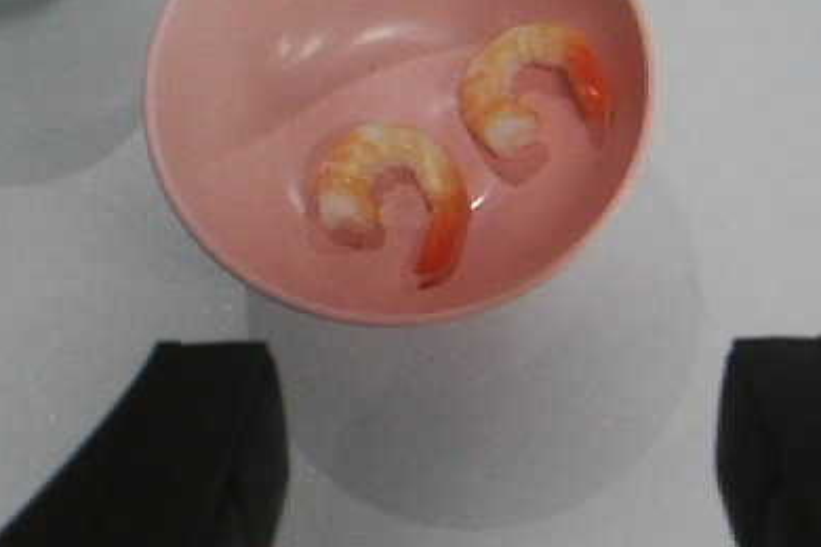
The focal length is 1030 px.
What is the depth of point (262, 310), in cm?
31.3
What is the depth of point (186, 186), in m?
0.268
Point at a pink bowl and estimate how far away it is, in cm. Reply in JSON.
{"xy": [331, 13], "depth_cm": 32.1}
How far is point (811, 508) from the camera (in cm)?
8.9
